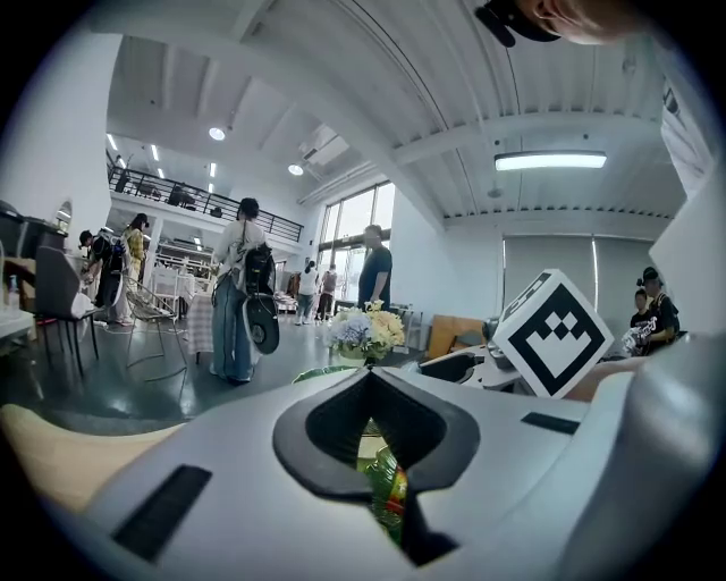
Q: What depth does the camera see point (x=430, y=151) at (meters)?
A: roughly 1.43 m
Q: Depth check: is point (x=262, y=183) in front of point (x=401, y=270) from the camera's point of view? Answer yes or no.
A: no
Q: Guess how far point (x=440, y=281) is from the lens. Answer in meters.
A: roughly 3.09 m
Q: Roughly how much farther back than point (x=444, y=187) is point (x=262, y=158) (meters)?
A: roughly 2.01 m
